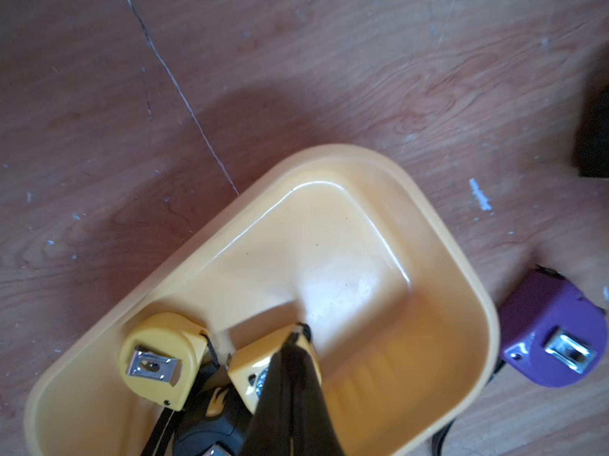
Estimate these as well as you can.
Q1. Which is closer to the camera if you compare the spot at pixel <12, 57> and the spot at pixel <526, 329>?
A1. the spot at pixel <12, 57>

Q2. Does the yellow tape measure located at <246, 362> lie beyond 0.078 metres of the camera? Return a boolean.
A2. true

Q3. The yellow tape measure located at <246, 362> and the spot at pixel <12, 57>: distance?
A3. 0.239 metres

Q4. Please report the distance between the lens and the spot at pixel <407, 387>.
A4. 0.178 metres

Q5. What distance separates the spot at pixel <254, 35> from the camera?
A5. 0.161 metres

